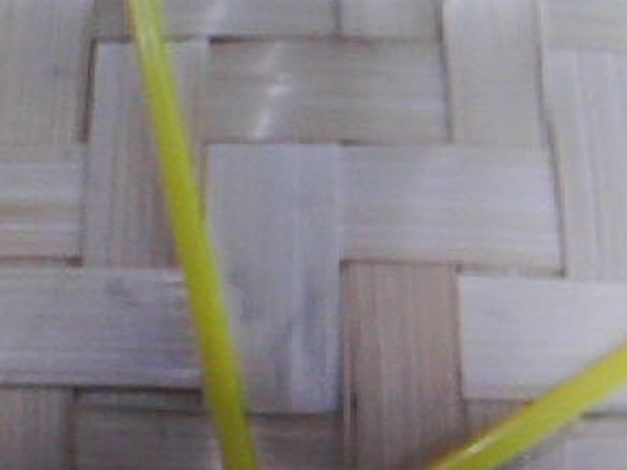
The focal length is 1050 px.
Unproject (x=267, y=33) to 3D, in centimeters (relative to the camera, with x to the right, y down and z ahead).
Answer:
(-0.6, -2.6, 13.6)

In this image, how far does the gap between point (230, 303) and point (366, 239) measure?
0.72 inches

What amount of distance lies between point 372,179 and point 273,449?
3.5 centimetres

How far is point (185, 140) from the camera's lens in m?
0.132

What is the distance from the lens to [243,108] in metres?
0.133

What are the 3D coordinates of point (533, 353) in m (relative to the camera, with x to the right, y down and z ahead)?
(0.026, 0.014, 0.128)

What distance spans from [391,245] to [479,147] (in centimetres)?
1.7

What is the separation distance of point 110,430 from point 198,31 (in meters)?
0.052

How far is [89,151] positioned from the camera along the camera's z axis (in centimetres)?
13.2

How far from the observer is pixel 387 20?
13.8 cm

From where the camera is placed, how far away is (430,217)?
5.17 inches

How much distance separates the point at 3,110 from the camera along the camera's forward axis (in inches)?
5.28

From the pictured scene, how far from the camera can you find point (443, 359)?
0.128 metres

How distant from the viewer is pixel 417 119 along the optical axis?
13.5cm

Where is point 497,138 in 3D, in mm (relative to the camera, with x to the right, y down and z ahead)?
(23, -12, 135)

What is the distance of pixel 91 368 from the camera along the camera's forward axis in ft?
0.412

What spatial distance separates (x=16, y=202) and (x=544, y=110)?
0.067 metres
